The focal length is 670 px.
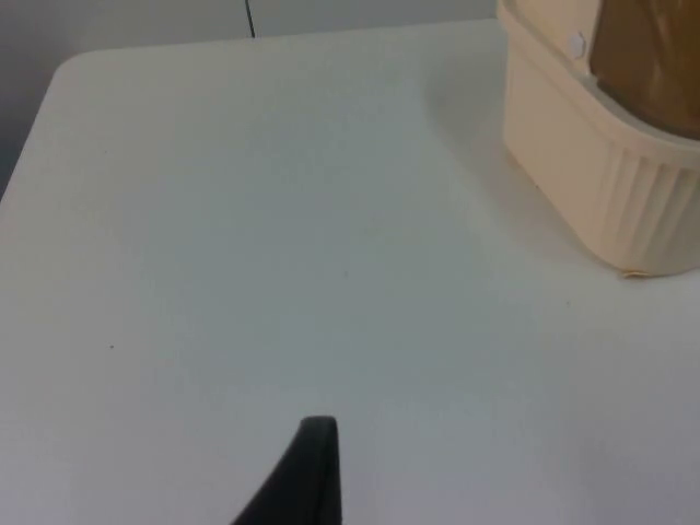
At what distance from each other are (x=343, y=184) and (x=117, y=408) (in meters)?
0.263

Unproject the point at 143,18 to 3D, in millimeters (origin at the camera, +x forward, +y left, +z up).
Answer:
(731, 227, 277)

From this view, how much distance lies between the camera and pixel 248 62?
0.723 meters

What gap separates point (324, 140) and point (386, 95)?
0.091m

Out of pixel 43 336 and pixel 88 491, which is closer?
pixel 88 491

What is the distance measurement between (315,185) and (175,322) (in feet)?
0.576

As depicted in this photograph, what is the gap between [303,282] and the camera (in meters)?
0.510

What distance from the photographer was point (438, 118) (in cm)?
64.0

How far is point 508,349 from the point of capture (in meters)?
0.460

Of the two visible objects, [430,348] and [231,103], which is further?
[231,103]

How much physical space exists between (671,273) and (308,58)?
430 mm

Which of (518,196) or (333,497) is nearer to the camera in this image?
(333,497)

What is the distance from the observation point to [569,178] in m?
0.506

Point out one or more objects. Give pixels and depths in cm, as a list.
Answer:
- box (591, 186): 47.8 cm

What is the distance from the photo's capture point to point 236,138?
0.635 m

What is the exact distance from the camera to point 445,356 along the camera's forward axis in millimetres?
458

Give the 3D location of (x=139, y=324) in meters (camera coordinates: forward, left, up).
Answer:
(0.491, 0.156, -0.036)

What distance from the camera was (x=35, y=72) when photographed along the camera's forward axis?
30.40 inches
